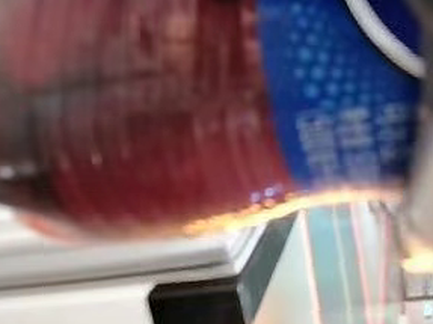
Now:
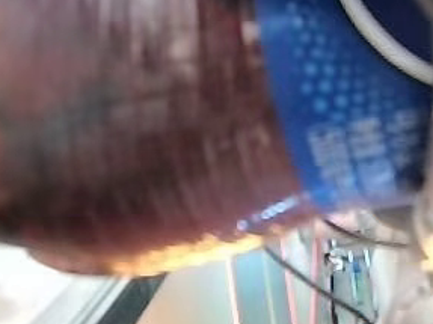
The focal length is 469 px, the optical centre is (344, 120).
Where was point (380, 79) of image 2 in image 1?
moved
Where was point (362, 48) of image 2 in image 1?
moved
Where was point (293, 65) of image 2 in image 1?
moved
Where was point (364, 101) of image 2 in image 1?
moved
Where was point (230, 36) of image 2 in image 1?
moved
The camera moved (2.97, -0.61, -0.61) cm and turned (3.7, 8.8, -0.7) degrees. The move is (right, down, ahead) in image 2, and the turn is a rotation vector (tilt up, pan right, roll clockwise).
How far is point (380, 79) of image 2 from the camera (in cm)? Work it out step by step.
Same point in image 1: it moved, so can't triangulate
Estimated depth ≈ 8.0 cm
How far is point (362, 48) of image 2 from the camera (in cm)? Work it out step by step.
Same point in image 1: it moved, so can't triangulate
Estimated depth ≈ 7.9 cm
